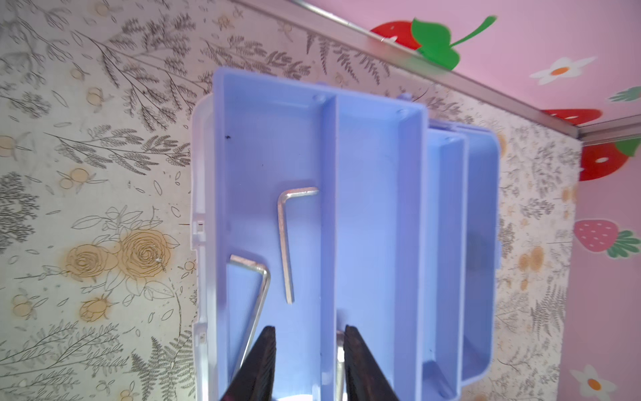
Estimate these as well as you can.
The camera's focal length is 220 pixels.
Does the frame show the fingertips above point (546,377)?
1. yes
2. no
1
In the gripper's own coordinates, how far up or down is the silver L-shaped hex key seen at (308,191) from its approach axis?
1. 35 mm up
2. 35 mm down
1
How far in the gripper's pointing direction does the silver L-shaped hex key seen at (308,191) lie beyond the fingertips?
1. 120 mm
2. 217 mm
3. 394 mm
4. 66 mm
4
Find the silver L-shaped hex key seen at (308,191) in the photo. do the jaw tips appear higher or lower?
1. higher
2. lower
2
